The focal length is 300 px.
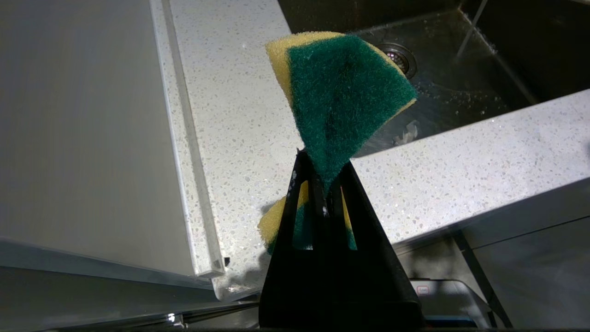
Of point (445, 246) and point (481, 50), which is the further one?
point (445, 246)

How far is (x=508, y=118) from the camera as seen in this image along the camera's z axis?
0.348m

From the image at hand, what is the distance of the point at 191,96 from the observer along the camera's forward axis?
0.377 meters

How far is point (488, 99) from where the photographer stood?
0.639 metres

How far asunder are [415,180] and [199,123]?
0.257 meters

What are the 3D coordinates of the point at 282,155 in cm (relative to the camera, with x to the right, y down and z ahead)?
(-1.5, -1.8, 34.4)

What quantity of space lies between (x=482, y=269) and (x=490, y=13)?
2.450 feet

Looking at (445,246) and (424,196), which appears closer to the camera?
(424,196)

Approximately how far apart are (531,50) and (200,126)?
68.4 centimetres

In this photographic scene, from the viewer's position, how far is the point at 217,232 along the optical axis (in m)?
0.308

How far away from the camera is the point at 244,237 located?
12.11 inches

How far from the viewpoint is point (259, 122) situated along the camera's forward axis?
361 millimetres

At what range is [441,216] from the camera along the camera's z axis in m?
0.305

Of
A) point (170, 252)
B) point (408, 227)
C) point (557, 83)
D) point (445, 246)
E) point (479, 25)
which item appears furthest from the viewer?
point (445, 246)

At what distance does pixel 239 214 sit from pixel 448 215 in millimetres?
217

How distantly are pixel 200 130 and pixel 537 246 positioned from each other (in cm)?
84.1

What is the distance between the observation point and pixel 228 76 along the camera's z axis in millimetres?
391

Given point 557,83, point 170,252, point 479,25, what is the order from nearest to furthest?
point 170,252
point 557,83
point 479,25

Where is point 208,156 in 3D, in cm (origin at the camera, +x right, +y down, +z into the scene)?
(-10.0, -1.7, 34.3)

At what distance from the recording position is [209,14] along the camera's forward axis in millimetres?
439

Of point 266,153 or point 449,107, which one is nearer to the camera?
point 266,153

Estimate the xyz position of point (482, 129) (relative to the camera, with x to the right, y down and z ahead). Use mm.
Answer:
(217, -48, 344)

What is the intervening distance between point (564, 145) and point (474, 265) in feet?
2.596
